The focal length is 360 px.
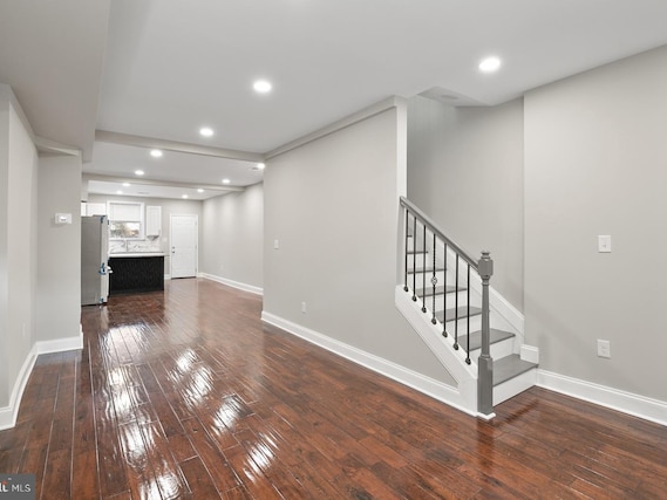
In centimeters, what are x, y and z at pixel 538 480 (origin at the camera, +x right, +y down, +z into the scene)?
(105, 118, 184)

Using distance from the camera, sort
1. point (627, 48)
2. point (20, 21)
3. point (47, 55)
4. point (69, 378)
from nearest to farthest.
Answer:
1. point (20, 21)
2. point (47, 55)
3. point (627, 48)
4. point (69, 378)

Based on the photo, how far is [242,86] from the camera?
9.78 feet

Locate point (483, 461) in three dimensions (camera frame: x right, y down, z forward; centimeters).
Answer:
(83, 118, 199)

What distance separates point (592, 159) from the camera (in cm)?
275

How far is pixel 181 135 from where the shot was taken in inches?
171

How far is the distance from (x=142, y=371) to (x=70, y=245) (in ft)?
5.95

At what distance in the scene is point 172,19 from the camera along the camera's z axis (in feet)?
6.76

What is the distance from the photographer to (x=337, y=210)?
3.97 meters

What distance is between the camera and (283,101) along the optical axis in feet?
10.8

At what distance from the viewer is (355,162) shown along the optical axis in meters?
3.70

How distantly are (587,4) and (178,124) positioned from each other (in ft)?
12.1

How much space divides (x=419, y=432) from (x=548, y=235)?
6.33 ft

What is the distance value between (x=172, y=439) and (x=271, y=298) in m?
3.12

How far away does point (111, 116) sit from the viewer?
145 inches

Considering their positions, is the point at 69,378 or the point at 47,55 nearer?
the point at 47,55

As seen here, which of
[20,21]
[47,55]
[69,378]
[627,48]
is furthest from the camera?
[69,378]

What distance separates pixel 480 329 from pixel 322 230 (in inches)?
77.4

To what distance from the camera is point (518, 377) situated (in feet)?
9.48

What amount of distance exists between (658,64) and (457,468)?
115 inches

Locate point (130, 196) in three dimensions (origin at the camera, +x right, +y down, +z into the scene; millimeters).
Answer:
(-5698, -1514, 9955)

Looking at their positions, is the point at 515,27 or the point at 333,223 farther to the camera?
the point at 333,223
